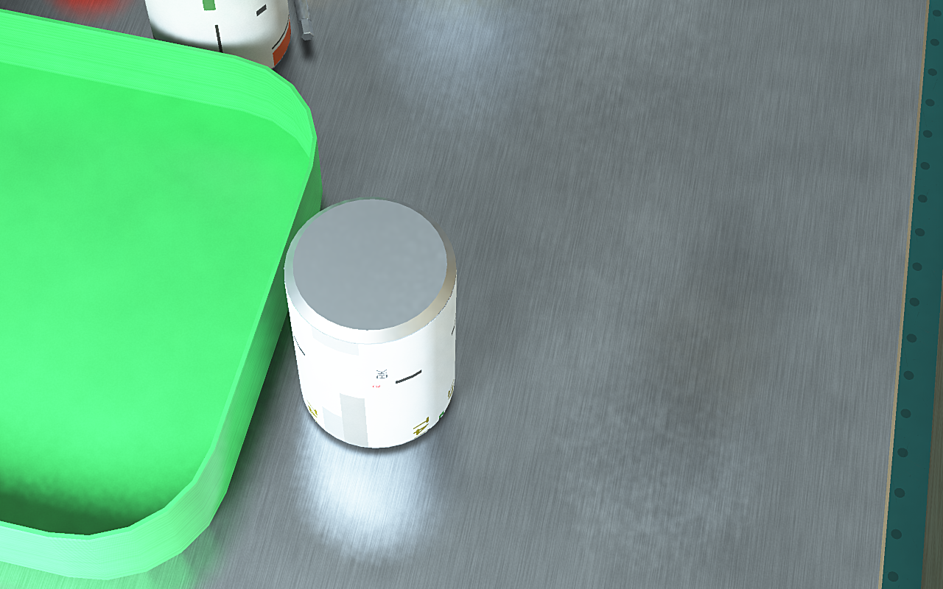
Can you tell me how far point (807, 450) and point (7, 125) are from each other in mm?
444

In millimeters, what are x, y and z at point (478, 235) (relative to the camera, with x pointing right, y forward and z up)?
(4, 854, 30)

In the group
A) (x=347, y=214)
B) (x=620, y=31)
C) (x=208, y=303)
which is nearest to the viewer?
(x=347, y=214)

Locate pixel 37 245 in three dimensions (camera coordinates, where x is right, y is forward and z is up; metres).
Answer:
(-0.219, 0.843, 0.025)

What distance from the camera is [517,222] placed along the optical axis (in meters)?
0.858

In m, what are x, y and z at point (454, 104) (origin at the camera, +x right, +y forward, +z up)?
(-0.009, 0.896, 0.102)

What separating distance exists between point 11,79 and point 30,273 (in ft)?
0.408

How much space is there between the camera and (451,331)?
29.23 inches

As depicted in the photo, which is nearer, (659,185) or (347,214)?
(347,214)

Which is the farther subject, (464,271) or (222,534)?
(464,271)

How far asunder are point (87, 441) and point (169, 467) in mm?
42

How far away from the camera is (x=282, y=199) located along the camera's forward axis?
86.0cm

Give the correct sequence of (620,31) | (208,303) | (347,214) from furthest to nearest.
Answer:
(620,31)
(208,303)
(347,214)

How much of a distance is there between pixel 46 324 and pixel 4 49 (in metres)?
0.166

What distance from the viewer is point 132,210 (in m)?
0.855

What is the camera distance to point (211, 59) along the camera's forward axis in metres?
0.854

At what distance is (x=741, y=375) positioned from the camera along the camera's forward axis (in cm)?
81.5

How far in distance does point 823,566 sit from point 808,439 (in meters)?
0.064

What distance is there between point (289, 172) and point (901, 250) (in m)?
0.317

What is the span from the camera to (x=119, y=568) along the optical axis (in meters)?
0.749

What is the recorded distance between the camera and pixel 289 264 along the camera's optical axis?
716mm

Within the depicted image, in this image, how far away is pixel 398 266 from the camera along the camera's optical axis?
715mm
